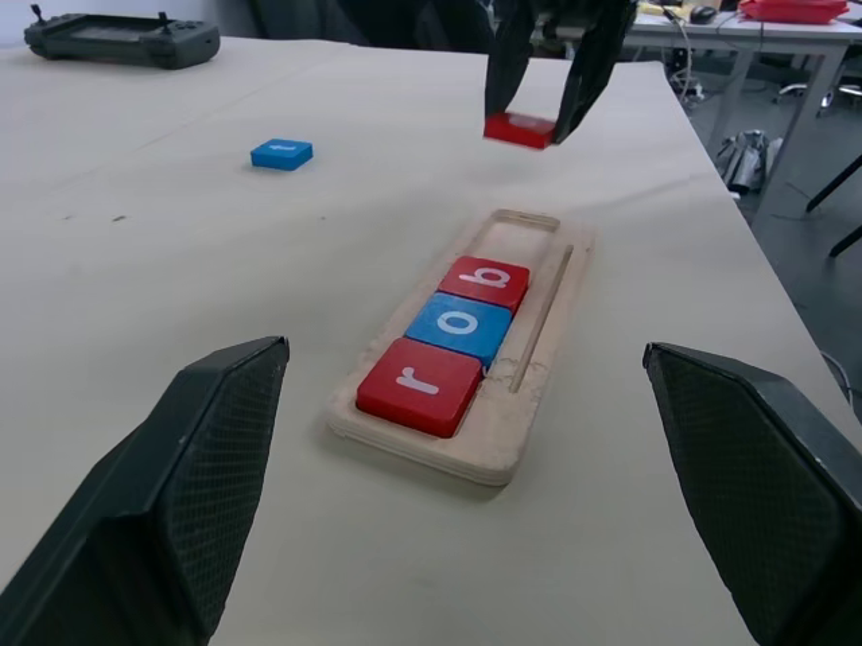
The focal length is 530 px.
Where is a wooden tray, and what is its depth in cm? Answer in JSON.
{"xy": [482, 454], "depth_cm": 13.8}
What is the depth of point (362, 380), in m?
0.159
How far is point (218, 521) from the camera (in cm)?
6.9
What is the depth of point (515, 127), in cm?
26.9
